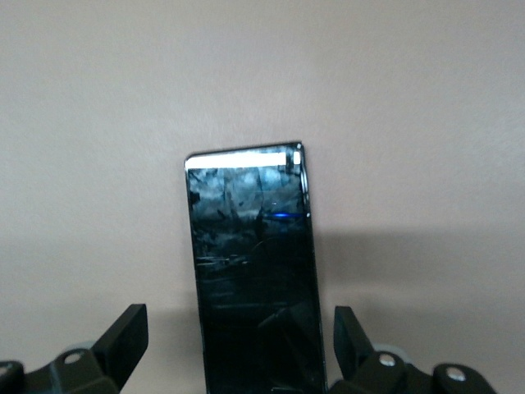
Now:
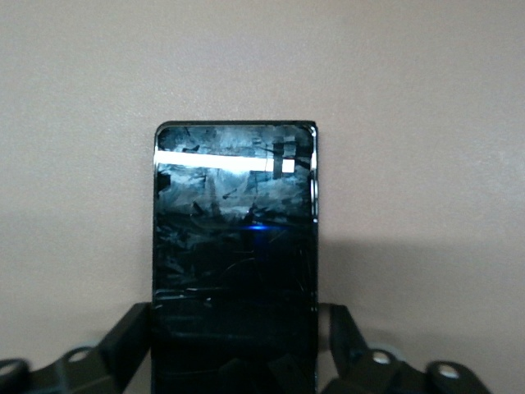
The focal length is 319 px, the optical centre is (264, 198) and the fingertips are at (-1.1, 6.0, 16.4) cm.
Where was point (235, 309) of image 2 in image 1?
[257, 286]
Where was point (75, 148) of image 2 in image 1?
[127, 179]
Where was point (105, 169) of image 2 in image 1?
[150, 192]
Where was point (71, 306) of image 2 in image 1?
[137, 295]
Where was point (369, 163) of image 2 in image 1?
[353, 166]
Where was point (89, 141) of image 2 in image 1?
[136, 173]
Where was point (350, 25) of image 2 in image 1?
[321, 63]
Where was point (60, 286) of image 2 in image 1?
[127, 281]
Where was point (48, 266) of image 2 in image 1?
[117, 267]
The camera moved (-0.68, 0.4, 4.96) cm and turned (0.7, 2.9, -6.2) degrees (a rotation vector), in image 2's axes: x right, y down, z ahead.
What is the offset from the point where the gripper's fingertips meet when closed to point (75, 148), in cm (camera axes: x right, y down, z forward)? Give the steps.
Match in image 1: (127, 179)
Lens distortion: small
Corrected for the turn = (127, 179) rotated by (-0.7, -2.9, 6.2) degrees = (110, 167)
Disparity in x = 110 - 75 = 35 px
Pixels from centre = 110 - 264 = -154 px
Depth = (focal length * move right - pixels from centre * move ahead) / disparity = (319 * (-0.68) - (-154) * 4.96) / 35 = (-216.92 - (-763.84)) / 35 = 546.92 / 35 = 15.6 cm
Right of the camera = (x - centre x) * depth / focal length = (75 - 264) * 15.6 / 319 = -9.2 cm
Down from the camera = (y - centre y) * depth / focal length = (148 - 198) * 15.6 / 319 = -2.4 cm
From the fingertips = (right, down, depth) - fingertips = (-9.2, -2.4, 15.6) - (-1.1, 6.0, 16.4) = (-8.1, -8.4, -0.8) cm
Between the fingers? no
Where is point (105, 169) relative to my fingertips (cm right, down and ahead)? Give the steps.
Match in image 1: (150, 192)
Lens distortion: small
Corrected for the turn = (150, 192) rotated by (-0.7, -2.9, 6.2) degrees = (133, 182)
Disparity in x = 133 - 105 = 28 px
Pixels from centre = 133 - 264 = -131 px
Depth = (focal length * move right - pixels from centre * move ahead) / disparity = (319 * (-0.68) - (-131) * 4.96) / 28 = (-216.92 - (-649.76)) / 28 = 432.84 / 28 = 15.5 cm
Right of the camera = (x - centre x) * depth / focal length = (105 - 264) * 15.5 / 319 = -7.7 cm
Down from the camera = (y - centre y) * depth / focal length = (169 - 198) * 15.5 / 319 = -1.4 cm
From the fingertips = (right, down, depth) - fingertips = (-7.7, -1.4, 15.5) - (-1.1, 6.0, 16.4) = (-6.6, -7.4, -0.9) cm
Between the fingers? no
